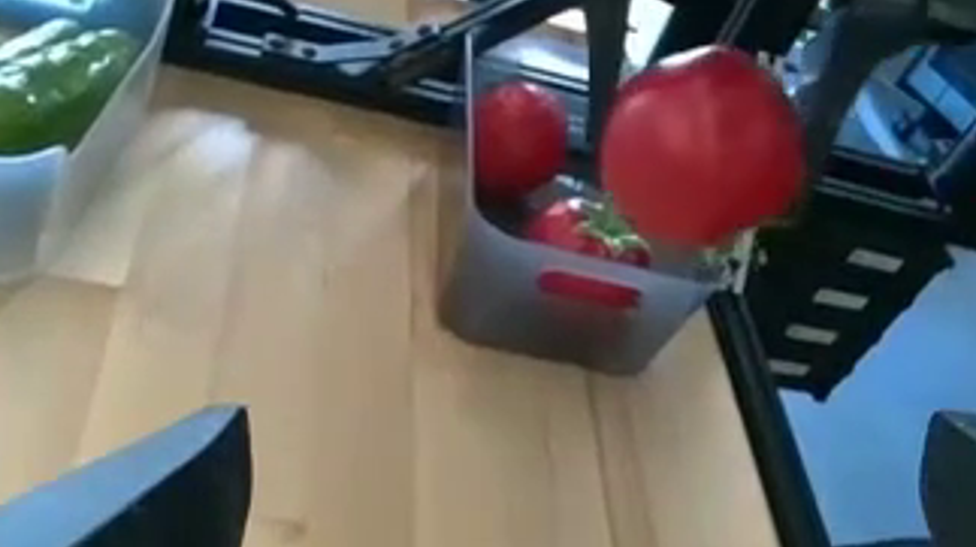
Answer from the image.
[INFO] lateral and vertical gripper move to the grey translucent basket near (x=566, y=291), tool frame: right: 0.8 inches; down: 4.4 inches
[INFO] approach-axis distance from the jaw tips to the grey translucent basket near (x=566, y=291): 13.9 inches
